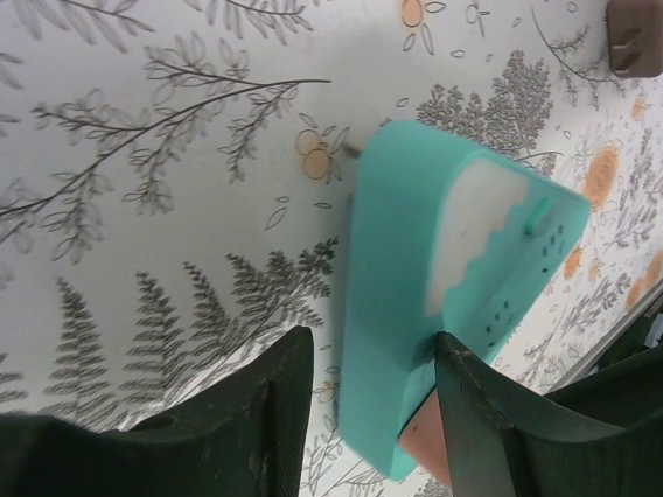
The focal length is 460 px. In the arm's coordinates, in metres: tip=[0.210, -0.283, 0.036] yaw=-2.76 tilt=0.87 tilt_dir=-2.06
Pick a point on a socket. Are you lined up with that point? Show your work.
Socket: at (397, 293)
Going straight down, the gripper lands at: (372, 338)
Offset right in the picture ≈ 0.002 m
Offset up in the picture ≈ 0.018 m
Picture right, in the arm's axes = (cos(yaw), sin(yaw)) = (cos(-2.76), sin(-2.76)) = (-0.928, -0.372)
Picture up, in the arm's axes = (-sin(yaw), cos(yaw)) = (0.372, -0.928)
Move = offset right × picture right + offset up × picture up = 0.002 × (-0.928, -0.372) + 0.018 × (0.372, -0.928) = (0.005, -0.017) m
Goal = tip + move = (0.210, -0.283) + (0.005, -0.017) = (0.215, -0.300) m
Length of the move = √(0.005² + (-0.017)²) = 0.018 m
Lined up (within 0.02 m)? 0.018 < 0.02, so yes
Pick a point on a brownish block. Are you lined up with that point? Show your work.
Brownish block: at (648, 35)
Going straight down, the gripper lands at: (372, 338)
Offset right in the picture ≈ 0.183 m
Offset up in the picture ≈ 0.104 m
Picture right, in the arm's axes = (cos(yaw), sin(yaw)) = (cos(-2.76), sin(-2.76)) = (-0.928, -0.372)
Picture up, in the arm's axes = (-sin(yaw), cos(yaw)) = (0.372, -0.928)
Move = offset right × picture right + offset up × picture up = 0.183 × (-0.928, -0.372) + 0.104 × (0.372, -0.928) = (-0.131, -0.165) m
Goal = tip + move = (0.210, -0.283) + (-0.131, -0.165) = (0.079, -0.448) m
Length of the move = √((-0.131)² + (-0.165)²) = 0.211 m
Lined up (within 0.02 m)? 0.211 ≥ 0.02, so no
